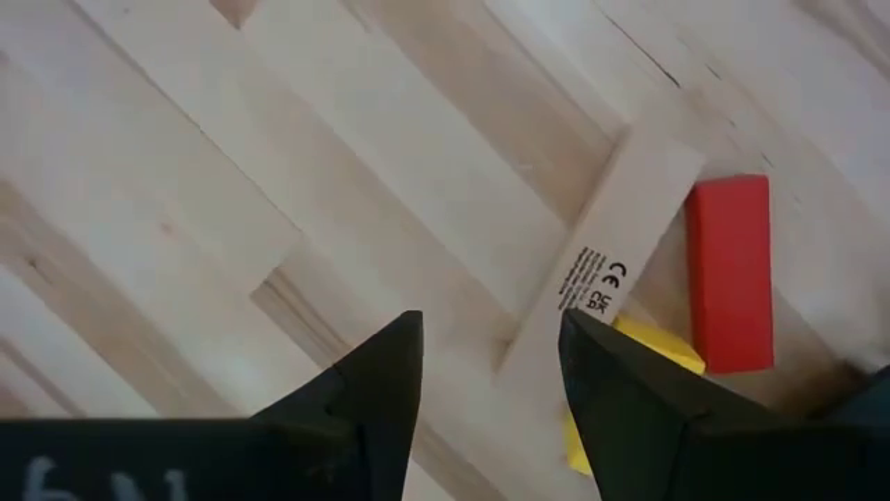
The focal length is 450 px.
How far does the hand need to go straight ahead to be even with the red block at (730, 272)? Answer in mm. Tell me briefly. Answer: Looks like 60 mm.
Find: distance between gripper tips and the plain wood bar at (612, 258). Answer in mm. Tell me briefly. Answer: Looks like 87 mm.
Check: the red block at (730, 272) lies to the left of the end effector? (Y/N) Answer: N
